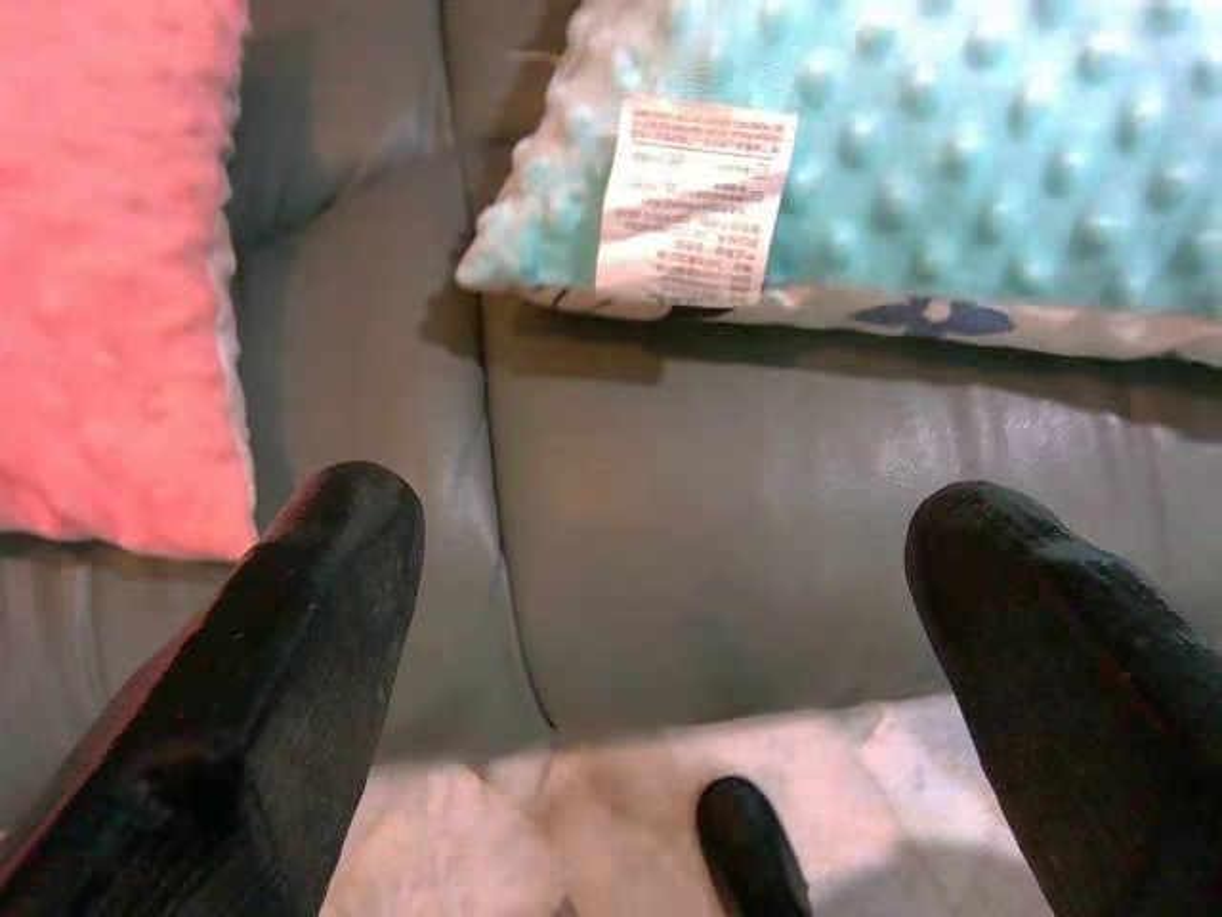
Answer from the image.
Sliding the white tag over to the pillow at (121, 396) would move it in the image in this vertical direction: down.
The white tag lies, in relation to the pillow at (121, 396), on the right side of it in the image.
